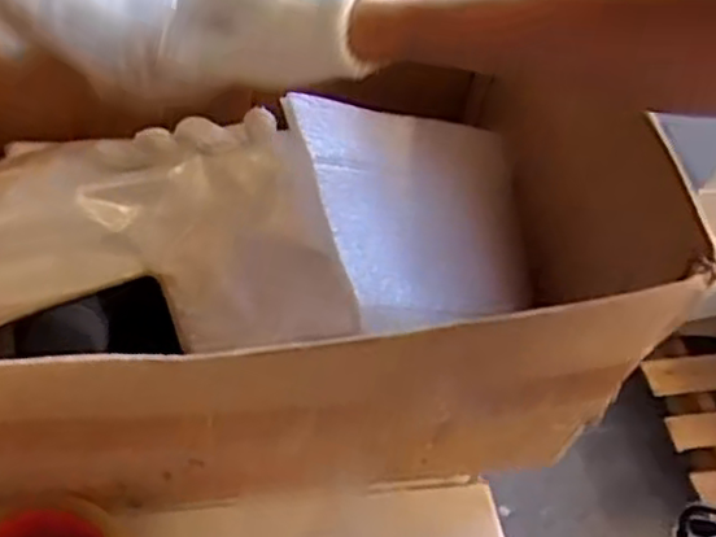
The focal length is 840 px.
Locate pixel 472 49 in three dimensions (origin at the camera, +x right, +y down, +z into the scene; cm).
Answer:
(5.8, -11.5, 45.2)

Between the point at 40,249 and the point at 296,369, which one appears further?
the point at 40,249

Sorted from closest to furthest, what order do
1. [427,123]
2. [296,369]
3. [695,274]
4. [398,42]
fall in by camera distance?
[296,369] → [695,274] → [398,42] → [427,123]

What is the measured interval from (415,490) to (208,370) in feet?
0.774

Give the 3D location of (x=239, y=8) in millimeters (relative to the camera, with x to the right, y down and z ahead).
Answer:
(-67, -147, 466)

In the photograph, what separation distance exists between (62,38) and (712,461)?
1.202 metres

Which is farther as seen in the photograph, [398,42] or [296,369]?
[398,42]

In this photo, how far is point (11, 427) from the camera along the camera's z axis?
37.3 centimetres

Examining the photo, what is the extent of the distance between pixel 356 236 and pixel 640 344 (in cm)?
16.2

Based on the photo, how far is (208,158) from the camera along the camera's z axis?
0.508 meters

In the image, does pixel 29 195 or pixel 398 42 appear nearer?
pixel 398 42

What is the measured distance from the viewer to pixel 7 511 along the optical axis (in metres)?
0.448

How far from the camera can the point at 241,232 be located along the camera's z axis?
0.522 m

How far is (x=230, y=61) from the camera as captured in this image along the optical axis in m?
0.486

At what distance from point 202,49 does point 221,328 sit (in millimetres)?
172

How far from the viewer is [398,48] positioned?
0.454 metres

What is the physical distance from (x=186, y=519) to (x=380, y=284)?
0.183m

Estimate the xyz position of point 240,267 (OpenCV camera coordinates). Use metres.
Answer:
(-0.075, 0.000, 0.525)

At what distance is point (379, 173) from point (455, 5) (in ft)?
0.398

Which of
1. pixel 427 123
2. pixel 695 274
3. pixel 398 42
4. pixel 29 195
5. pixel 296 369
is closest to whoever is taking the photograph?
pixel 296 369

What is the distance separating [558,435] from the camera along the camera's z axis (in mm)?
519

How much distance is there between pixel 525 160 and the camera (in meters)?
0.571

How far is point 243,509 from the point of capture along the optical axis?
0.509 metres
